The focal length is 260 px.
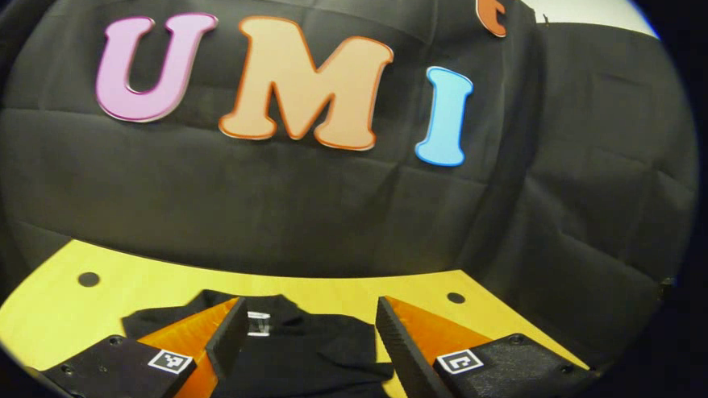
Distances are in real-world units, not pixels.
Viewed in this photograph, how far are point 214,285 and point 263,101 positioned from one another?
44.2cm

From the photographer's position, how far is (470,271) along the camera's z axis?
2.314 ft

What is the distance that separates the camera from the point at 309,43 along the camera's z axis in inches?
17.55

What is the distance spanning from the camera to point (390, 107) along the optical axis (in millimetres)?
545

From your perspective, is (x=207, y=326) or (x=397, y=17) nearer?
(x=207, y=326)

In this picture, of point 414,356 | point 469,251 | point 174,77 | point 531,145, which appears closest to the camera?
point 414,356

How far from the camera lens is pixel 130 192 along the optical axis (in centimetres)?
39.3

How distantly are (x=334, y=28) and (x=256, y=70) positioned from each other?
8.31 inches

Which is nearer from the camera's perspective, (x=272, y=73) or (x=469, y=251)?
(x=272, y=73)

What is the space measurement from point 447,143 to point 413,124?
11.0 cm

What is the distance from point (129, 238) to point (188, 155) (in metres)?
0.280

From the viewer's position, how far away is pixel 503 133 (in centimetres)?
62.6

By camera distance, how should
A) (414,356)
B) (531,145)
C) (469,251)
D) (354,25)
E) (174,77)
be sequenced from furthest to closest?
(469,251) > (531,145) > (354,25) > (174,77) > (414,356)

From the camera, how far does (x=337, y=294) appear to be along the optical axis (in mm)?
537

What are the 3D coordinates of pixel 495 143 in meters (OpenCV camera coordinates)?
(0.412, -0.167, 0.640)

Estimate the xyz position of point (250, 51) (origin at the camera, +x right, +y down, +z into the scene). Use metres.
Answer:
(-0.201, -0.342, 0.407)

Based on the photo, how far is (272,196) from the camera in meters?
0.523

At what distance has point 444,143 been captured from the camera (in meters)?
0.601

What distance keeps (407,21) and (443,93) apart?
9.25 inches

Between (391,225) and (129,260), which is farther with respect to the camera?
(391,225)

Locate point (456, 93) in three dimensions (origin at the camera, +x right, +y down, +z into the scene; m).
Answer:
(0.277, -0.300, 0.573)

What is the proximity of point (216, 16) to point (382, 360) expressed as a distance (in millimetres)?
827

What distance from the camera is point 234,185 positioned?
0.481 metres
